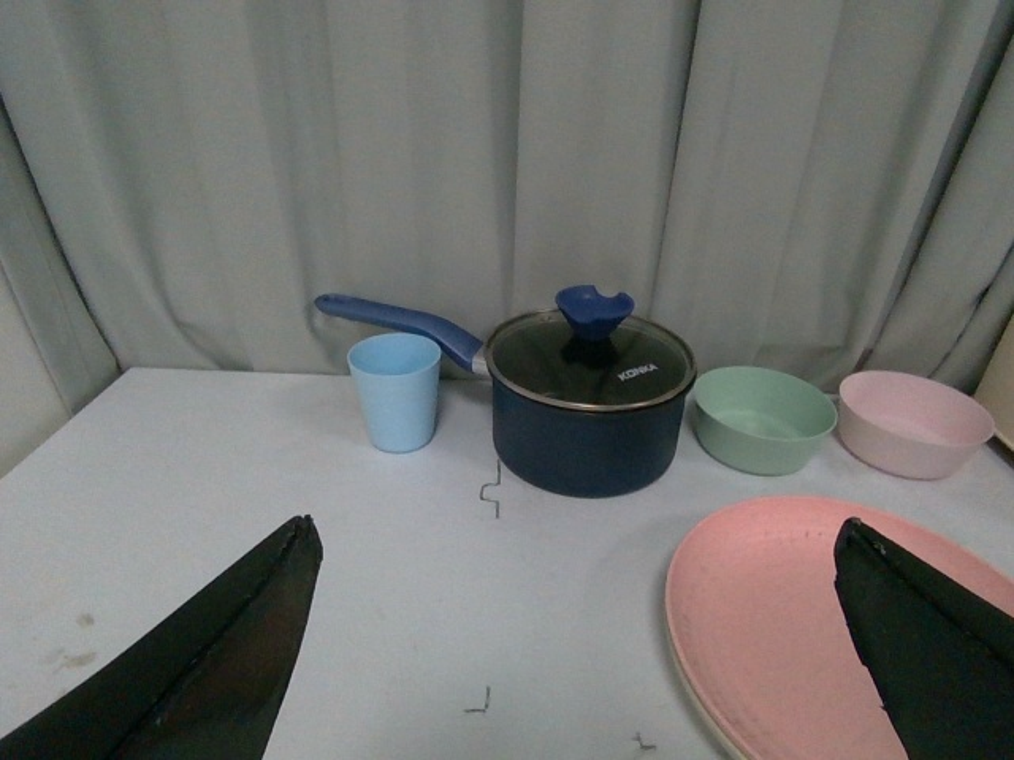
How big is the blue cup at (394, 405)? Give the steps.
Physical size: about 10.4 cm
Edge pixels: (394, 333), (394, 452)
Apparent size = 452 - 333 = 119 px
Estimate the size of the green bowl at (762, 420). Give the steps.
Physical size: about 11.4 cm
Edge pixels: (692, 416), (833, 425)
Apparent size = sqrt((833 - 692)^2 + (425 - 416)^2) = 141 px
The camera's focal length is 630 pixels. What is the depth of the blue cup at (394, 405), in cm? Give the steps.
Distance = focal length * physical size / apparent size = 630 * 10.4 / 119 = 55.1 cm
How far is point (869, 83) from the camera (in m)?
0.479
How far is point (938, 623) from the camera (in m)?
0.078
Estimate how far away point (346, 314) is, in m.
0.579
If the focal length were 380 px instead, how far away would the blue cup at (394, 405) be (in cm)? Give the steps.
Distance = focal length * physical size / apparent size = 380 * 10.4 / 119 = 33.2 cm
